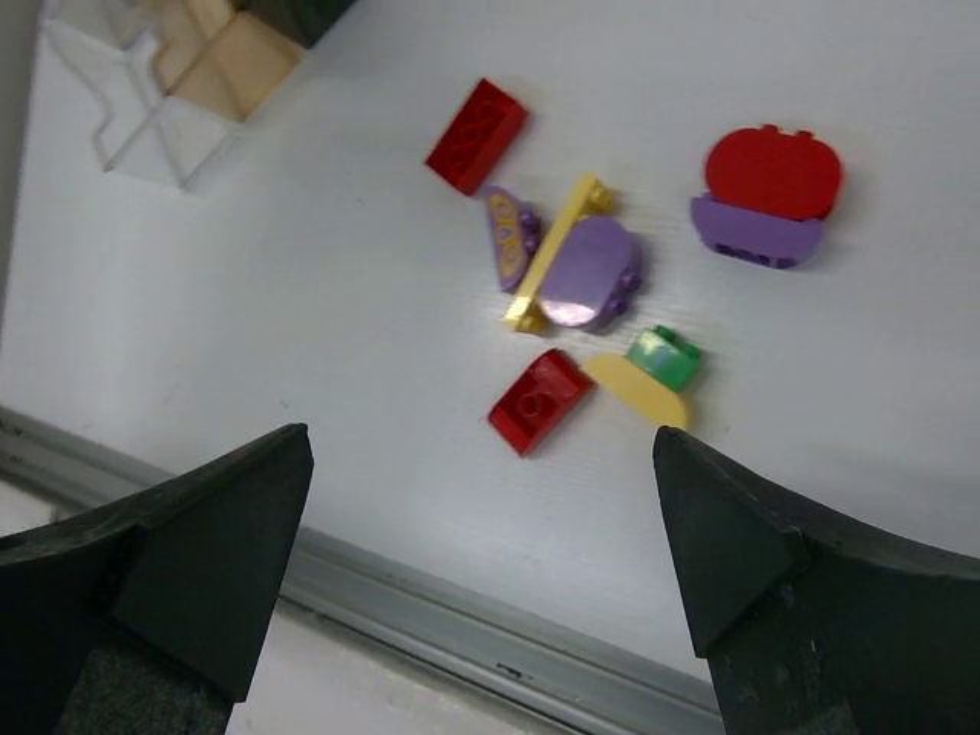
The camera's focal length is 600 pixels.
Q: If you pan a magnifier upward starting at the photo's bottom edge, which of the yellow bar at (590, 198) or the green lego at (662, 352) does it pass over first?
A: The green lego.
Q: Reading the photo as a north-up map, which of the yellow bar or the green lego at (662, 352) would you reach first when walking in from its northern edge?
A: The yellow bar.
Q: If this photo were flipped top-to-bottom, on which side of centre would the green lego at (662, 352) be: left or right?
A: Right.
